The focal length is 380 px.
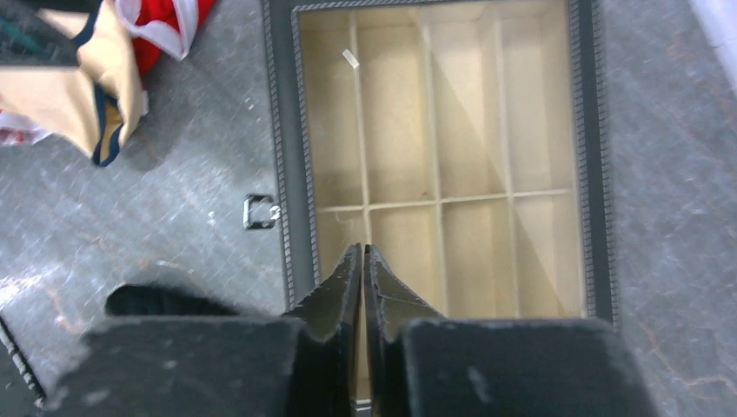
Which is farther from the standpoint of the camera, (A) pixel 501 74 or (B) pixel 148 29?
(A) pixel 501 74

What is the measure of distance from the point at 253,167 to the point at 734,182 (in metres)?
0.453

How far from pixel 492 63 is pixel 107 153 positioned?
1.129 feet

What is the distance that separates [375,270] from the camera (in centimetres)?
11.3

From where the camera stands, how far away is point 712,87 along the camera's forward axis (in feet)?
1.153

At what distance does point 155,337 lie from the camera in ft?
0.111

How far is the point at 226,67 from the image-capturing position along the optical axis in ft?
1.114

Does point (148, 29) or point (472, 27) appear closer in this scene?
point (148, 29)

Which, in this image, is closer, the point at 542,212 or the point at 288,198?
the point at 288,198

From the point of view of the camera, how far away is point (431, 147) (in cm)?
34.6

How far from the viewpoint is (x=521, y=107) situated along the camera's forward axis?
34.7 cm

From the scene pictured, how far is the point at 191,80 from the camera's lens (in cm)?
33.9

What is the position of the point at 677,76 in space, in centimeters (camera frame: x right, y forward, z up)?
(29.2, 35.0, 12.6)

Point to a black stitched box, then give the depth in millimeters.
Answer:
[282,130], 264 millimeters

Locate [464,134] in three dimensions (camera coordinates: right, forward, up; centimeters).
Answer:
(9.0, 34.6, 7.0)

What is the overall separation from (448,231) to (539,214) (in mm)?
86

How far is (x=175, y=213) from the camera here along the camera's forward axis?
342 mm

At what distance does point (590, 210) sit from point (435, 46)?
19.4cm
